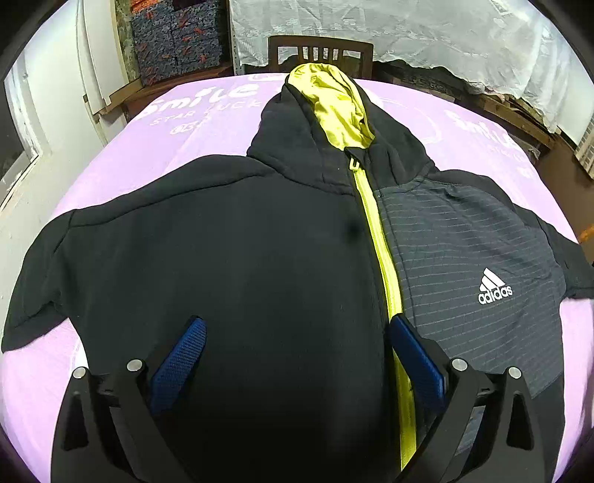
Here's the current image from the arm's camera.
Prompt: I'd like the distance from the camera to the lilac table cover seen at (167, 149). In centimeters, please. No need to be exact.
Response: 23 centimeters

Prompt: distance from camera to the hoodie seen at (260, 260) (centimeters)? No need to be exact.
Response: 13 centimeters

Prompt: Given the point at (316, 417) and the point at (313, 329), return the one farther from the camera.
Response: the point at (313, 329)

